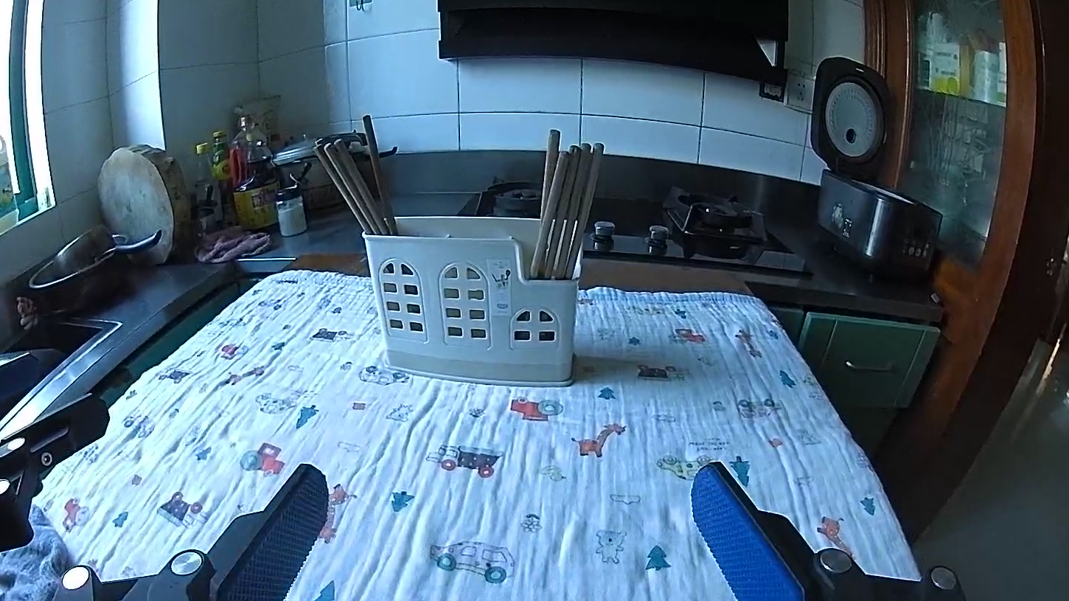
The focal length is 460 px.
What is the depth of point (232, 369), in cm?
45.4
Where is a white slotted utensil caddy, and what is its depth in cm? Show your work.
Pixel: (461, 313)
Endpoints: (377, 297), (576, 302)
Size in the image = sqrt((576 - 377)**2 + (302 - 297)**2) = 199 px
True size ~ 18.5 cm
Depth = focal length * true size / size in the image = 460 * 18.5 / 199 = 42.8 cm
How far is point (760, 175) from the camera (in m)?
1.053
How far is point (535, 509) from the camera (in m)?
0.300
